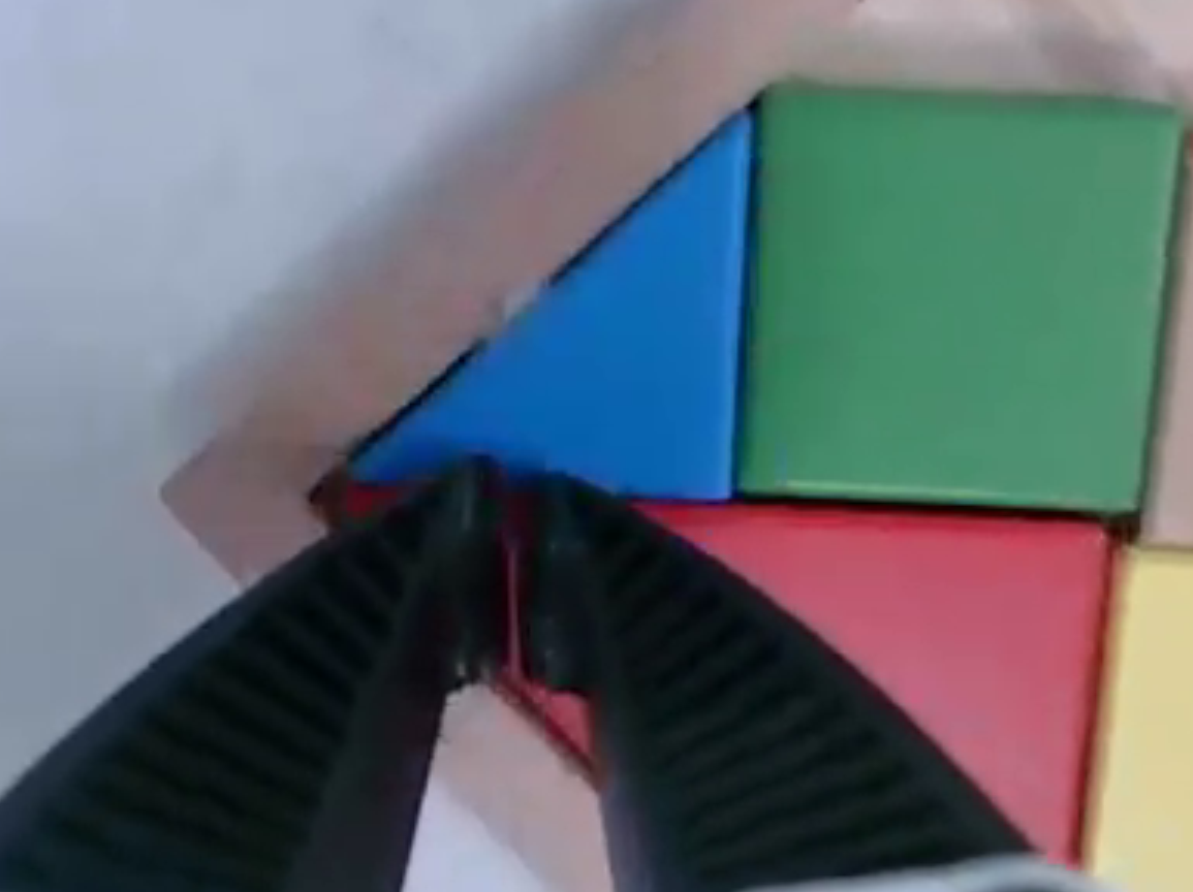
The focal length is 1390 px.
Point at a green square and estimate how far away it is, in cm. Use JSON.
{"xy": [955, 336], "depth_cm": 11.6}
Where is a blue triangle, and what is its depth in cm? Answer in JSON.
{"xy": [611, 382], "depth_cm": 11.8}
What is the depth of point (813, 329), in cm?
11.7
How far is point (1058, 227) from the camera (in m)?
0.114
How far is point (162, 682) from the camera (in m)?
0.097
